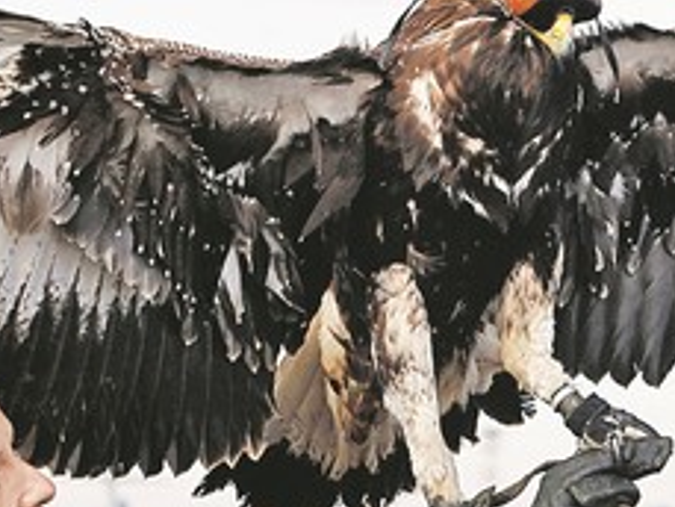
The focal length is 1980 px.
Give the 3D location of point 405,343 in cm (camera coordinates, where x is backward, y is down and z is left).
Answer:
(-313, 14, -11)

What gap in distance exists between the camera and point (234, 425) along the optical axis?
341cm

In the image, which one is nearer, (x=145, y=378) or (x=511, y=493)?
(x=511, y=493)

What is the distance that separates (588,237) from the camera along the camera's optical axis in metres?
3.47

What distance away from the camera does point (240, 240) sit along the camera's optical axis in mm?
3260

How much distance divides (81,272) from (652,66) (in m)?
1.03

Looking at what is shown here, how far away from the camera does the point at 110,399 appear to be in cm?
332

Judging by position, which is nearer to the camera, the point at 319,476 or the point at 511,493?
the point at 511,493

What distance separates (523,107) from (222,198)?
1.74ft

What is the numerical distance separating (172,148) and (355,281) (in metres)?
0.36

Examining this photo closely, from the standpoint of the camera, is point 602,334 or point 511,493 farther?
point 602,334

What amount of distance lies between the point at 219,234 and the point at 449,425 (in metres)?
0.55

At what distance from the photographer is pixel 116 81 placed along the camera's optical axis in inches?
122

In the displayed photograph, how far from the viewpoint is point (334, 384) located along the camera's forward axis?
11.0 ft

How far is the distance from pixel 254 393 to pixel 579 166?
0.68 meters

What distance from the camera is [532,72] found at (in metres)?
3.06

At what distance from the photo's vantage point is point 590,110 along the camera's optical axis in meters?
3.35

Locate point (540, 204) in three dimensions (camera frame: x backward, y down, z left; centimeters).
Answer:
(-316, -8, -33)

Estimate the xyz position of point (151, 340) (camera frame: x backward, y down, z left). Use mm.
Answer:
(-3360, 147, 312)

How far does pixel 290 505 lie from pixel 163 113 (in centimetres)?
86

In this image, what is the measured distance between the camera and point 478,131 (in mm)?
3052
